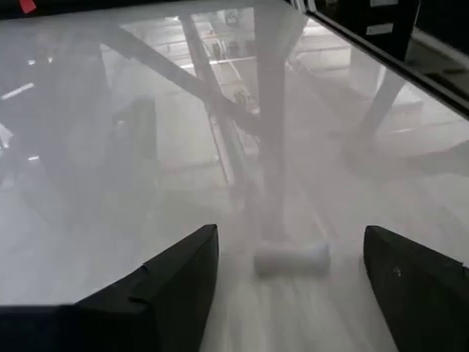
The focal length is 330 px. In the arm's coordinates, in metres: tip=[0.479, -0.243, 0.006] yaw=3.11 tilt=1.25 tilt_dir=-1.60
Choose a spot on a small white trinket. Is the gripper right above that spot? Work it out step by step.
Small white trinket: at (291, 259)
Where the gripper would land: (293, 244)
Offset right in the image ≈ -0.002 m
Offset up in the image ≈ -0.006 m
Image right, in the arm's axes = (cos(yaw), sin(yaw)) = (cos(3.11), sin(3.11)) = (-1.000, 0.032)
Image up, in the arm's axes = (-sin(yaw), cos(yaw)) = (-0.032, -1.000)
Move = offset right * image right + offset up * image up = -0.002 * (-1.000, 0.032) + (-0.006) * (-0.032, -1.000) = (0.002, 0.006) m
Target = tip + move = (0.479, -0.243) + (0.002, 0.006) = (0.481, -0.237) m
Length of the move = sqrt(0.002^2 + 0.006^2) = 0.006 m
Lined up (within 0.02 m)? 0.006 < 0.02, so yes
